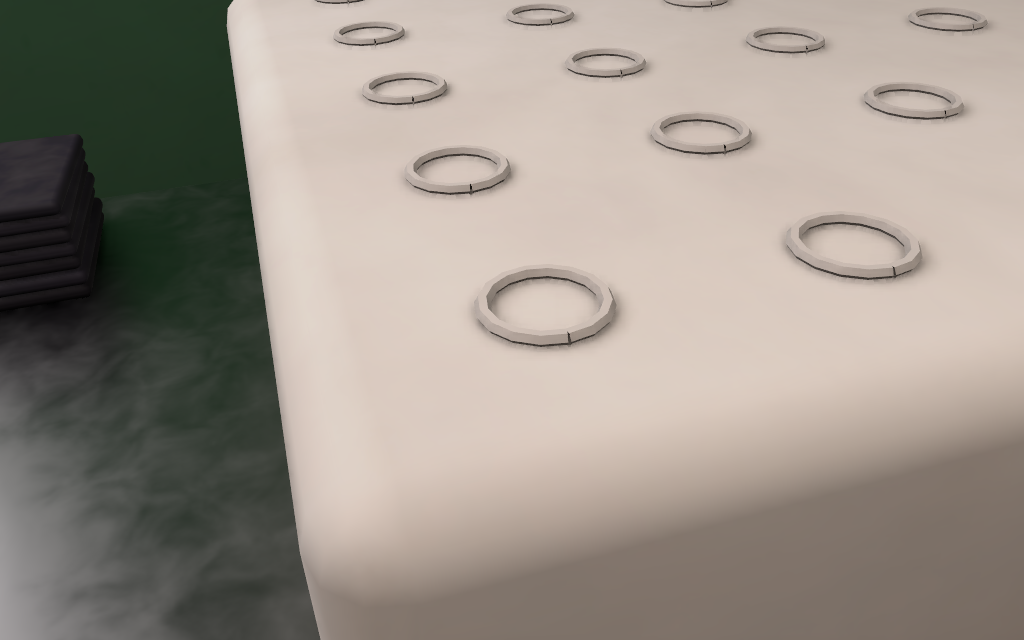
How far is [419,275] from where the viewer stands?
44.3 centimetres

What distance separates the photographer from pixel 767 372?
1.206ft

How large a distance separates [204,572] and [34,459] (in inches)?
9.25

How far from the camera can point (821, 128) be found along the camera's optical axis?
593 mm

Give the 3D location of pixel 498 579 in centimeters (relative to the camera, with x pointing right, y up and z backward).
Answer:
(-0.5, -9.8, -32.7)

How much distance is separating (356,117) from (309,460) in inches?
13.89

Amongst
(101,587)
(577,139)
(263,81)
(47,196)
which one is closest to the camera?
(577,139)

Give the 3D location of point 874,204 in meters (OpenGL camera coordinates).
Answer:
(0.207, 0.066, -0.495)

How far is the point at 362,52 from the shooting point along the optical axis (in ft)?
2.538

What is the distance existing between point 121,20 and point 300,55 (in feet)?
4.535

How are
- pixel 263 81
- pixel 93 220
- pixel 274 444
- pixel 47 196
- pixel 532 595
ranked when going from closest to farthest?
pixel 532 595 < pixel 263 81 < pixel 274 444 < pixel 47 196 < pixel 93 220

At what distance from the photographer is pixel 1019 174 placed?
52.3cm

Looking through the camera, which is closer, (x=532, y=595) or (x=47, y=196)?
(x=532, y=595)

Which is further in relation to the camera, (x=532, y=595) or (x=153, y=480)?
(x=153, y=480)

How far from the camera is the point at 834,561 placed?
389mm

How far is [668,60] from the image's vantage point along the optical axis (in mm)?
729

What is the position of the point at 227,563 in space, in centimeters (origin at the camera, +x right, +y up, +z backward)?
(-22.1, -18.9, -67.5)

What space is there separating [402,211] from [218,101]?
173.5 cm

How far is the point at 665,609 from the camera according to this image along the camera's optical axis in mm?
369

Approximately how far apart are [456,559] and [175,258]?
883 millimetres

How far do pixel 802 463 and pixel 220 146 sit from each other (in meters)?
2.003

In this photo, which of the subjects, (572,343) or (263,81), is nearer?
(572,343)

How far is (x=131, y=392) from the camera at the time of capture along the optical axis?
0.860 metres
